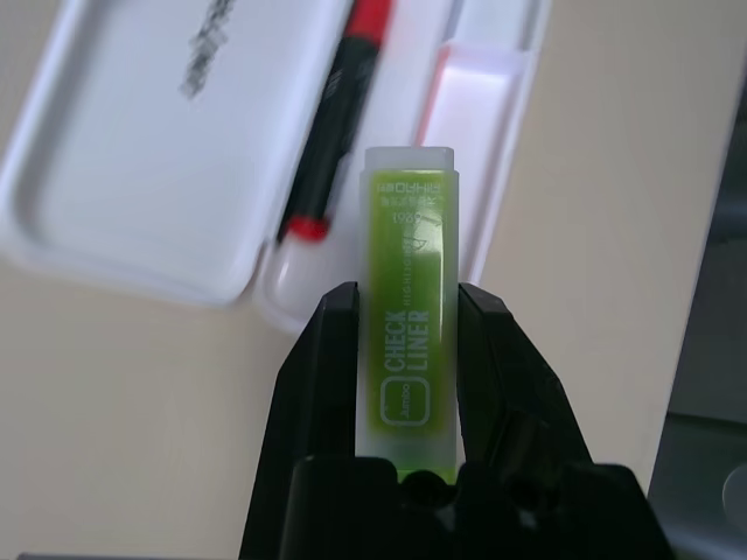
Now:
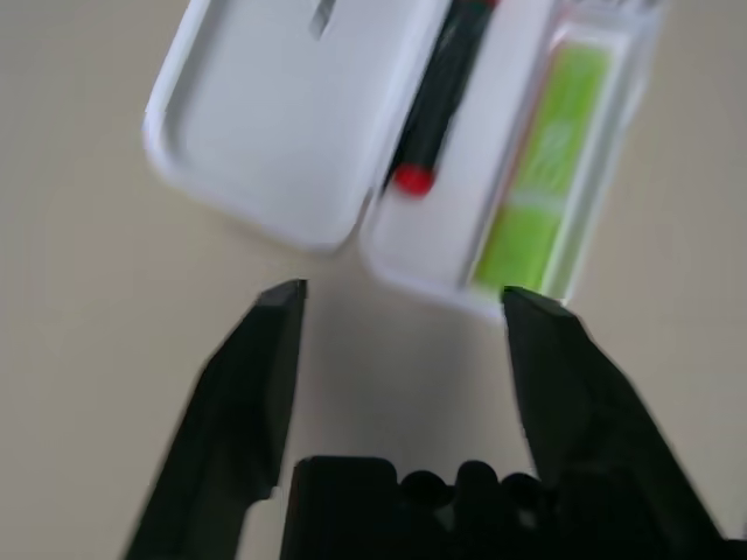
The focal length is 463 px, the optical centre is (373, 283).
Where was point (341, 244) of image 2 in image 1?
[236, 297]
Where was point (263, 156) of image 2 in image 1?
[138, 222]
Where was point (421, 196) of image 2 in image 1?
[317, 243]
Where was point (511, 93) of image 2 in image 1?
[400, 137]
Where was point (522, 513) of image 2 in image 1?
on the gripper
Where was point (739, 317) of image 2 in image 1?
[621, 346]
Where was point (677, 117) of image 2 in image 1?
[557, 153]
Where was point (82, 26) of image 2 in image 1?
out of view
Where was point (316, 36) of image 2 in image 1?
[190, 96]
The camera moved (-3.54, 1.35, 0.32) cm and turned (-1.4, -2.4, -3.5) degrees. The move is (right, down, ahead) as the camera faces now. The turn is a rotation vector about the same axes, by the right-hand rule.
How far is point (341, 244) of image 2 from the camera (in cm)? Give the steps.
Match in image 1: (236, 297)
Lens distortion: small
Corrected for the turn = (236, 297) rotated by (1.4, 2.4, 3.5) degrees = (257, 278)
Parallax in x = 257 − 341 = -84 px
Pixels from centre = 257 − 373 = -116 px
Depth = (focal length × move right − pixels from centre × move ahead) ÷ parallax = (463 × (-3.54) − (-116) × 0.32) ÷ (-84) = (-1639.02 − (-37.12)) ÷ (-84) = -1601.9 ÷ (-84) = 19.1 cm
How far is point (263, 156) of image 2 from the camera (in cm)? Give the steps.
Match in image 1: (138, 222)
Lens distortion: small
Corrected for the turn = (138, 222) rotated by (1.4, 2.4, 3.5) degrees = (165, 198)
Parallax in x = 165 − 263 = -98 px
Pixels from centre = 165 − 373 = -208 px
Depth = (focal length × move right − pixels from centre × move ahead) ÷ parallax = (463 × (-3.54) − (-208) × 0.32) ÷ (-98) = (-1639.02 − (-66.56)) ÷ (-98) = -1572.46 ÷ (-98) = 16.0 cm
